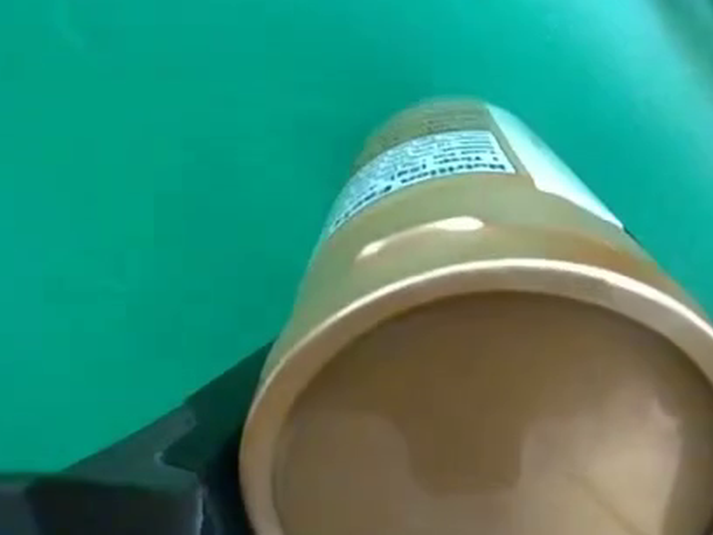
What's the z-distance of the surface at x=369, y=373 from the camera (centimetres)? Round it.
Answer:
6 centimetres
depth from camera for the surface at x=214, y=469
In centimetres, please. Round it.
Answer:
6 centimetres
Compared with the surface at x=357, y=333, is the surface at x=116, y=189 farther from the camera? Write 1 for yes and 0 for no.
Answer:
1
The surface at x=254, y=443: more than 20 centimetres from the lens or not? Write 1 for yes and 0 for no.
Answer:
0
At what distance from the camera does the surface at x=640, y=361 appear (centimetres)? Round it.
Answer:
6 centimetres
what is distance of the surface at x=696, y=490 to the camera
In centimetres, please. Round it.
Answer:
6 centimetres
